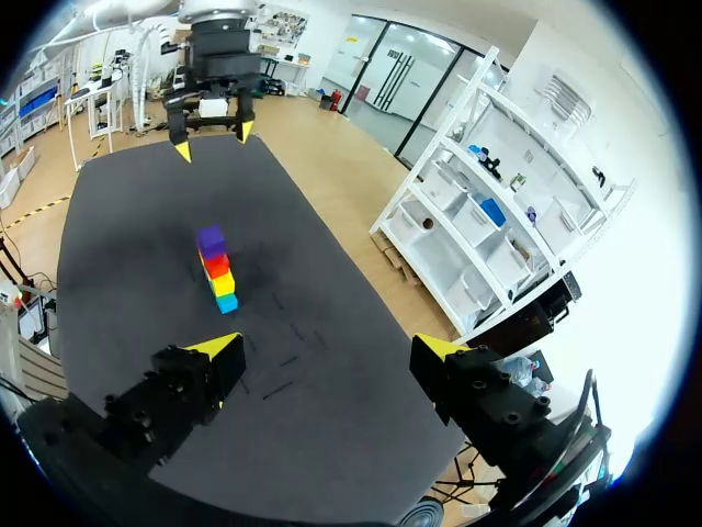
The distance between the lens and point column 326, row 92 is 3.86 meters.
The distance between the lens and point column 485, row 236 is 1.20 meters.
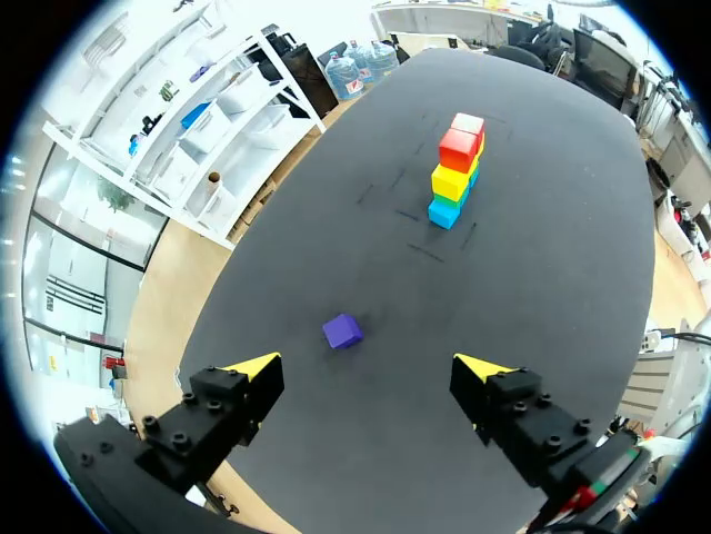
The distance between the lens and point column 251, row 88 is 0.97 meters.
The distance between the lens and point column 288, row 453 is 0.25 meters.
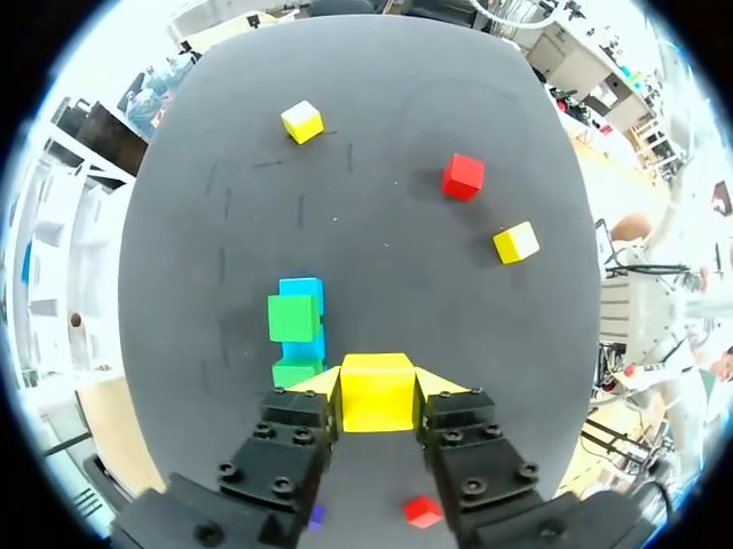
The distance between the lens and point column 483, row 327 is 0.21 meters.
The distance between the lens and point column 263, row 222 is 0.21 meters.
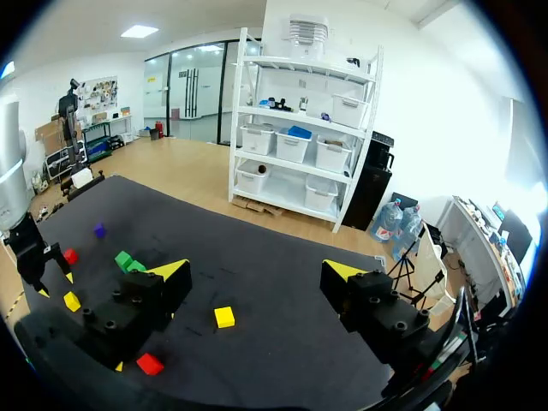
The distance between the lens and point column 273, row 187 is 1.91 meters.
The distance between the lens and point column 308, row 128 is 1.73 meters.
